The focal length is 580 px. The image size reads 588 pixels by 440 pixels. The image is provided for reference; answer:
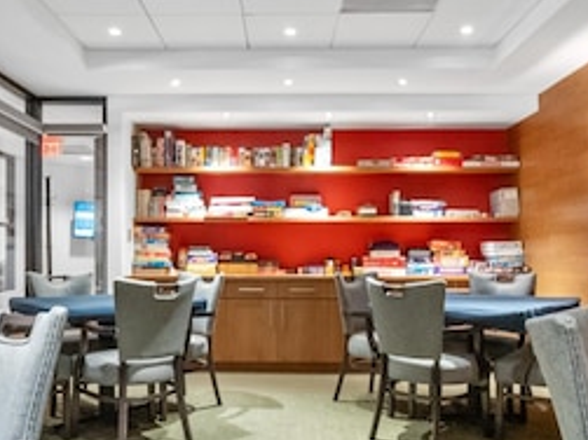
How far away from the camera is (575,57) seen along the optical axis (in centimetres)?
477

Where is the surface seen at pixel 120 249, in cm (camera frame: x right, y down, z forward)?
(-175, 31, 575)

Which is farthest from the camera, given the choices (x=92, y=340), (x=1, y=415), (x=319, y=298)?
(x=319, y=298)

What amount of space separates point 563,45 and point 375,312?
104 inches

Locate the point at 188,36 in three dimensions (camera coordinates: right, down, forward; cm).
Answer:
(-86, -147, 477)

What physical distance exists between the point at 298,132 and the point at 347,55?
158 centimetres

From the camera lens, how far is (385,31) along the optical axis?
4.76m

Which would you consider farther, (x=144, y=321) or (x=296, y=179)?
(x=296, y=179)

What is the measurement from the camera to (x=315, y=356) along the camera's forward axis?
5.72m

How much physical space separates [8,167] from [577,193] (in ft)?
17.1

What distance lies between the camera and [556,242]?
526 centimetres

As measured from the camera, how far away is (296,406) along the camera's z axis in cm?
435

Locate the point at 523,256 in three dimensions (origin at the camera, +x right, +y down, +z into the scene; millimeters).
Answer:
(2329, 394, 5964)

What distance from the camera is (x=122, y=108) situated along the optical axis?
5.84 metres

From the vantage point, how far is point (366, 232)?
21.5 ft

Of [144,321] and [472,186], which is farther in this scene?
[472,186]

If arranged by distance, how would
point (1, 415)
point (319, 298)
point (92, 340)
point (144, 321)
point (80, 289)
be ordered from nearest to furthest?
1. point (1, 415)
2. point (144, 321)
3. point (92, 340)
4. point (80, 289)
5. point (319, 298)

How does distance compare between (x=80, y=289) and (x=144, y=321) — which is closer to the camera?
(x=144, y=321)

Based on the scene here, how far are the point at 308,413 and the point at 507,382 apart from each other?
4.69 ft

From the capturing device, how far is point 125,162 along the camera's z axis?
5.86 meters

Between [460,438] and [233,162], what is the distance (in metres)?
3.72

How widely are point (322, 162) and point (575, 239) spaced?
8.33 feet

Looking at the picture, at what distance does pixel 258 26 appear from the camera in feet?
15.1
